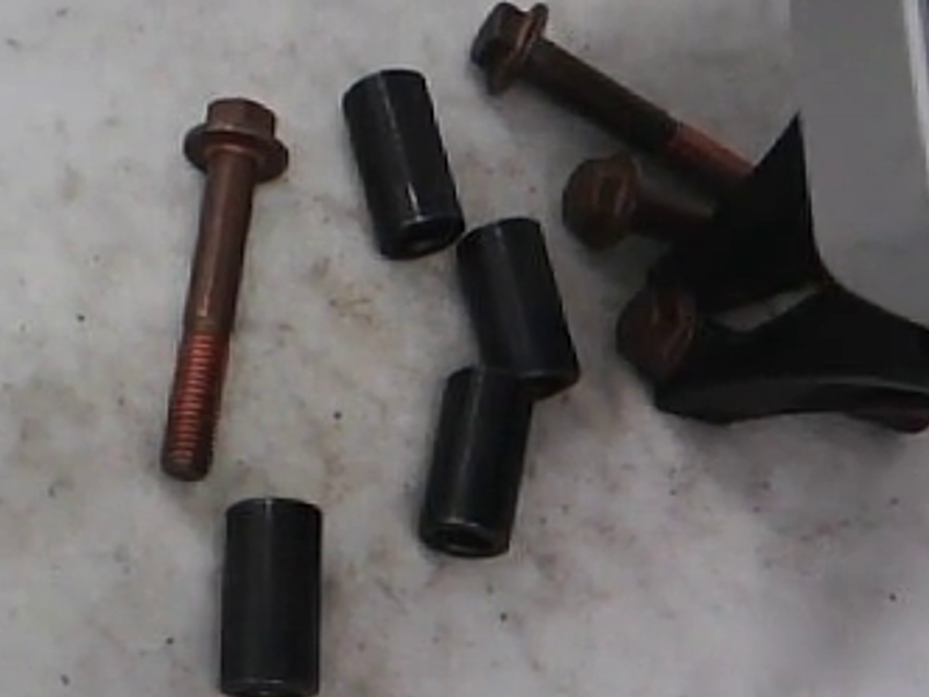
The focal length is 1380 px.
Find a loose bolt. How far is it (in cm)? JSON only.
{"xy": [214, 292], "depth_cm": 25.7}
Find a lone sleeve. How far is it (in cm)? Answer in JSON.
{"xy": [275, 600], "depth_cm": 23.7}
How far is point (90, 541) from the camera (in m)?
0.247
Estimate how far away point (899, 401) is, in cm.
26.5
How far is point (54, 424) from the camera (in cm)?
25.1
